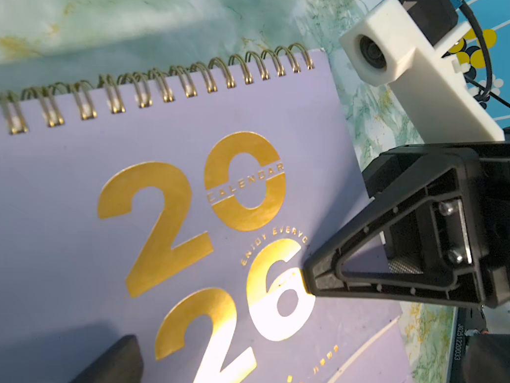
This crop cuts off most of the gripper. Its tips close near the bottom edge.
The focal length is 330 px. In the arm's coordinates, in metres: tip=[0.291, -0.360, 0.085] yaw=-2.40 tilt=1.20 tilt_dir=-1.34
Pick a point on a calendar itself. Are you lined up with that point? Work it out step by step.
Calendar itself: pixel (85, 214)
Spot straight below the gripper: (203, 351)
Offset right in the picture: about -0.050 m
Offset up in the picture: about 0.036 m
Picture right, in the arm's axes = (cos(yaw), sin(yaw)) = (cos(-2.40), sin(-2.40)) = (-0.737, -0.675)
Picture up, in the arm's axes = (-sin(yaw), cos(yaw)) = (0.675, -0.737)
Move = offset right * picture right + offset up * picture up = -0.050 * (-0.737, -0.675) + 0.036 * (0.675, -0.737) = (0.061, 0.007) m
Target = tip + move = (0.291, -0.360) + (0.061, 0.007) = (0.352, -0.353) m
Length of the move = sqrt(0.061^2 + 0.007^2) = 0.061 m
Lined up (within 0.02 m)? 0.061 >= 0.02, so no
